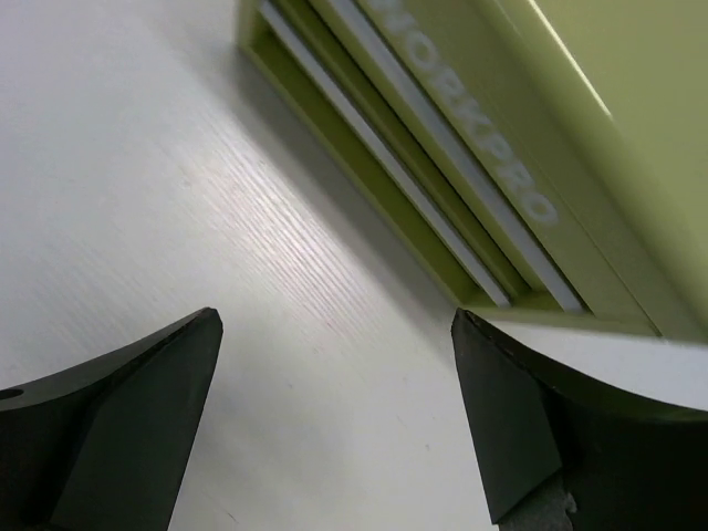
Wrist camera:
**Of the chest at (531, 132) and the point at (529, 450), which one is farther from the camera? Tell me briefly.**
the chest at (531, 132)

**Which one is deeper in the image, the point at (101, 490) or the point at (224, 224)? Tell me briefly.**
My answer is the point at (224, 224).

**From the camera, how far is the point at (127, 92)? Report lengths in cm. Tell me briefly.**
The depth is 29.3 centimeters.

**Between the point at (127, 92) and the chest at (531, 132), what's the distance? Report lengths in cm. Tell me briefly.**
It's about 26.6 centimeters.

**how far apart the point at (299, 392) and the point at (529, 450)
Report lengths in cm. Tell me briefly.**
I'd say 24.8 centimeters.

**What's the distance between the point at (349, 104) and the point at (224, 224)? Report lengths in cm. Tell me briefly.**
Just about 12.2 centimeters.

